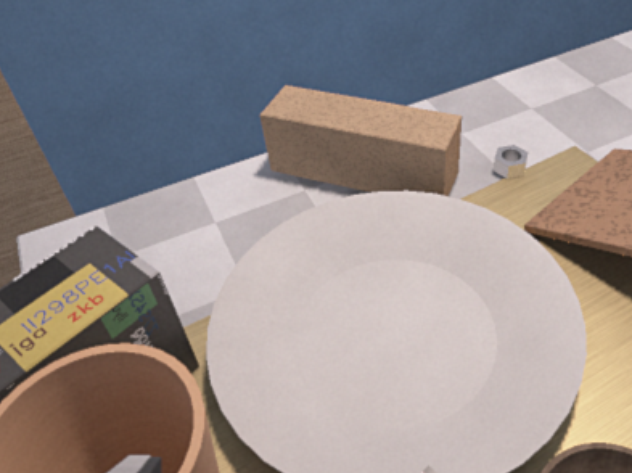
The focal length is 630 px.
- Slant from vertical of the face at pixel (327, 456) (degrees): 65 deg
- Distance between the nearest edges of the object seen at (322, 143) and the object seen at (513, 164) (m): 0.02 m
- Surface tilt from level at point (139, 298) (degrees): 89 deg
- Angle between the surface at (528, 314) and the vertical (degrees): 65 deg
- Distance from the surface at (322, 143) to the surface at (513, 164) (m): 0.12 m
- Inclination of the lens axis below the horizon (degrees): 45 deg
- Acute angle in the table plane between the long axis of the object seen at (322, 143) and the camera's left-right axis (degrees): 25 deg
